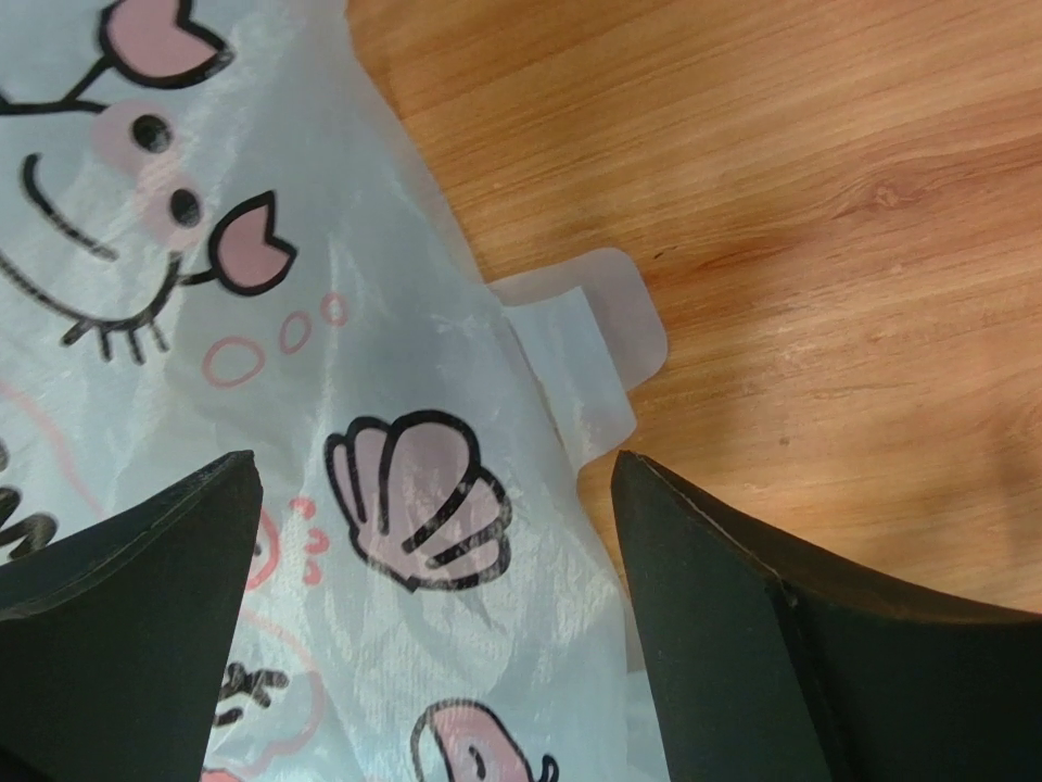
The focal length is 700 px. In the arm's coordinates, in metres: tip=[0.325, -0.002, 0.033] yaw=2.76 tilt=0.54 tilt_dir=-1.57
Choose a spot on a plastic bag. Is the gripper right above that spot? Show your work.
Plastic bag: at (114, 273)
Where the gripper would land: (447, 439)
Gap right in the image ≈ -0.079 m
Gap up in the image ≈ 0.037 m
Image right, in the arm's axes = (cos(yaw), sin(yaw)) = (cos(2.76), sin(2.76)) = (-0.928, 0.372)
Image up, in the arm's axes = (-sin(yaw), cos(yaw)) = (-0.372, -0.928)
Move = gap right · image right + gap up · image up = -0.079 · (-0.928, 0.372) + 0.037 · (-0.372, -0.928) = (0.060, -0.064) m
Target = tip + move = (0.325, -0.002) + (0.060, -0.064) = (0.385, -0.066) m
Distance to move = √(0.060² + (-0.064)²) = 0.088 m
Lined up (within 0.02 m)? 0.088 ≥ 0.02, so no
